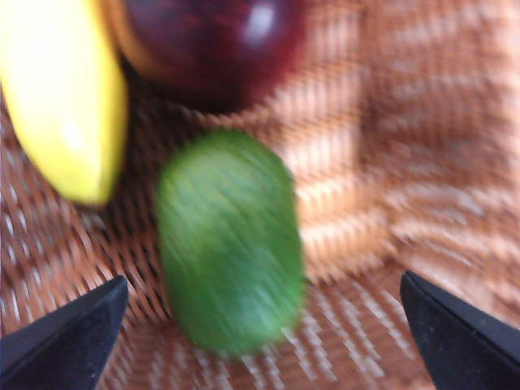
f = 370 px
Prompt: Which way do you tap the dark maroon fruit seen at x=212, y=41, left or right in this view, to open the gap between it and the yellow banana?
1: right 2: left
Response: 1

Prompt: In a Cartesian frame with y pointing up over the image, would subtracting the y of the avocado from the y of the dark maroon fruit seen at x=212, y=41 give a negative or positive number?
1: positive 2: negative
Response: 1

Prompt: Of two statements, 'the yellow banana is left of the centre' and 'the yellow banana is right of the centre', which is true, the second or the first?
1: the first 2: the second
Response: 1

